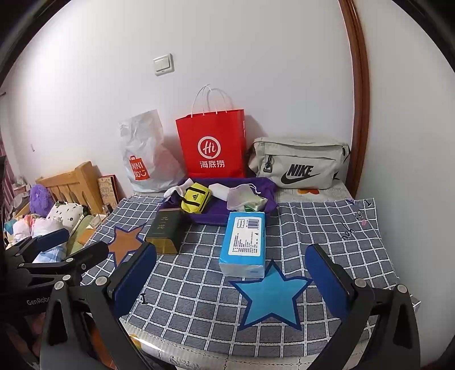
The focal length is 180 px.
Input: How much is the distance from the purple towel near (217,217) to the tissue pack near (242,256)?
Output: 16.9 centimetres
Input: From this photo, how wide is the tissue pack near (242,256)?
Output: 8.9 centimetres
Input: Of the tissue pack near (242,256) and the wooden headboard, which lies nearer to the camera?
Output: the tissue pack
